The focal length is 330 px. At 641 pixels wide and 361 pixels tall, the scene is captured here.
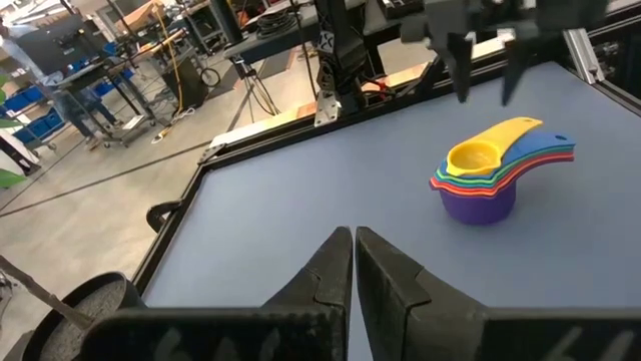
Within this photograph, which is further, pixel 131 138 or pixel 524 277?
pixel 131 138

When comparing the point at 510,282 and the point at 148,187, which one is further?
the point at 148,187

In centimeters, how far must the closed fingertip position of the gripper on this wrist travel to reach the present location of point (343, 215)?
35.9

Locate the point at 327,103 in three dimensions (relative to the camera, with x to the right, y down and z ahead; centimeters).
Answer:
(0.8, -17.1, 69.6)

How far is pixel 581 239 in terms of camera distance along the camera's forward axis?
0.311 meters

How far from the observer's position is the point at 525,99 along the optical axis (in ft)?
1.663

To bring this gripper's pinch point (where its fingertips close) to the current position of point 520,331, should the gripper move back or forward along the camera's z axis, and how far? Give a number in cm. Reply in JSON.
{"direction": "back", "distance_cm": 7.4}

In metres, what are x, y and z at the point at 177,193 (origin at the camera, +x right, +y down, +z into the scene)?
(-1.246, 0.082, 2.768)

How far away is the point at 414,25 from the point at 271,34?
0.700m

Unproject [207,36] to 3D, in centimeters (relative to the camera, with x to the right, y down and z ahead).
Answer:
(-181.5, -230.6, 506.4)

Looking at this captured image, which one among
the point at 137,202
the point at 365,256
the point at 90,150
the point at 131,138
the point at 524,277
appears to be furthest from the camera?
the point at 90,150

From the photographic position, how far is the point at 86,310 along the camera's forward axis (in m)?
0.384

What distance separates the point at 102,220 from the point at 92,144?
2.720m

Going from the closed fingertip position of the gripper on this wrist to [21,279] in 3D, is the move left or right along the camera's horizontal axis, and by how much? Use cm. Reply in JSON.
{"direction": "left", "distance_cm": 30.7}

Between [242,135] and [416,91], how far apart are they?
0.422m

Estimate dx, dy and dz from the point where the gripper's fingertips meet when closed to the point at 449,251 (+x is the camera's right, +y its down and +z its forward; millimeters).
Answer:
(129, 56, 247)

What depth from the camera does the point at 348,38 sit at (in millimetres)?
563

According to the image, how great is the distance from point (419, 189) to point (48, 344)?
0.483 metres

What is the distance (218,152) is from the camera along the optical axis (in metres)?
0.774

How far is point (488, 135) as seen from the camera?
0.363 m

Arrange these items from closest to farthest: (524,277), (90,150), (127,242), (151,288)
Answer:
(524,277)
(151,288)
(127,242)
(90,150)

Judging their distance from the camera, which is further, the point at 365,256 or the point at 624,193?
the point at 624,193

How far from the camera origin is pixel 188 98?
4.524 m

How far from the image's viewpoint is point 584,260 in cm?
29.6

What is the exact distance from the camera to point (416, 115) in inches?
23.44

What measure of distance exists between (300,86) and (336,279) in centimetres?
347.9

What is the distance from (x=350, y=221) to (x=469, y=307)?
39.8 cm
